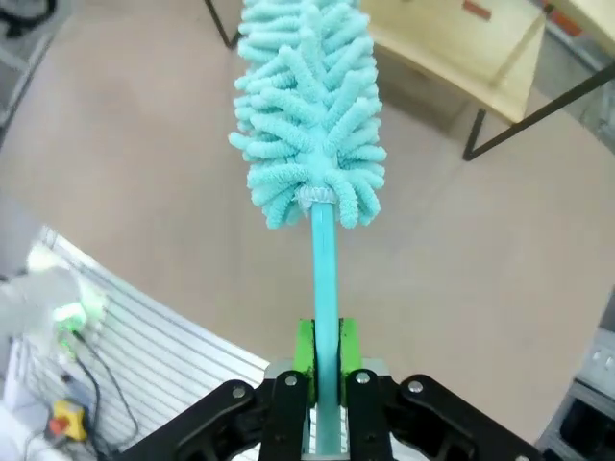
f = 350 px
[request] Estimate the real-world distance between point column 185, row 183 and point column 185, row 56. Tell me briefly.
[reply] Roughly 215 mm.
[request] Is point column 185, row 183 nearer the camera than point column 429, row 24, or is it the reverse? Tell me briefly.
[reply] Point column 429, row 24 is closer.
[request] Any idea how far point column 554, row 287 is from point column 143, row 91? Tell me briefly.
[reply] They're about 750 mm apart.
